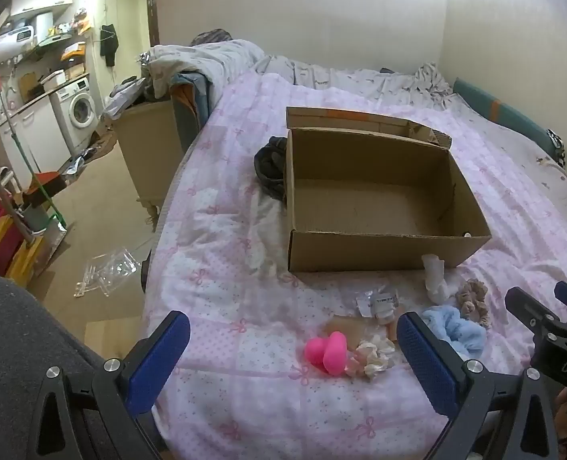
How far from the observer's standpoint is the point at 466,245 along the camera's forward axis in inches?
10.36

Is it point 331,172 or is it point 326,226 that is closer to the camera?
point 326,226

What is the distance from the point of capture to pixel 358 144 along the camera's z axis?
1.165 feet

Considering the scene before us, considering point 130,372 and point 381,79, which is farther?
point 381,79

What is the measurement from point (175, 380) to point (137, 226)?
1.103m

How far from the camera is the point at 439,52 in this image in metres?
1.229

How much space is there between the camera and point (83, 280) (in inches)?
33.39

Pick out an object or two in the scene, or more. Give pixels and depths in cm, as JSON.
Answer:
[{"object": "fluffy blue scrunchie", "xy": [458, 330], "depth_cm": 21.4}, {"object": "small plastic packet", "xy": [378, 302], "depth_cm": 27.2}, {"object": "dark garment", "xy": [270, 165], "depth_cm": 43.7}, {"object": "cream scrunchie", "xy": [372, 358], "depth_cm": 21.4}, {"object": "open empty cardboard box", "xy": [375, 244], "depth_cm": 25.7}, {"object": "beige scrunchie", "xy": [472, 299], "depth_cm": 25.8}]

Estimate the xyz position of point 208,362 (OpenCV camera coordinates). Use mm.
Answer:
(-76, 130, 211)

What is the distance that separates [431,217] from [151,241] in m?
1.077

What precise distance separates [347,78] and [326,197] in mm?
991

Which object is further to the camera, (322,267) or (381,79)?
(381,79)

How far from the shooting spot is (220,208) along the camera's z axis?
1.291 feet

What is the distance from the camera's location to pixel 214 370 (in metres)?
0.206

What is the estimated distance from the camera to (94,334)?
1.781ft

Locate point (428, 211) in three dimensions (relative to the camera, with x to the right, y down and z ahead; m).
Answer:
(0.262, -0.036, 0.393)

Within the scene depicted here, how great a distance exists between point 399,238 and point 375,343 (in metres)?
0.122

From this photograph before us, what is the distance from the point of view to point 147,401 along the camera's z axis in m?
0.060
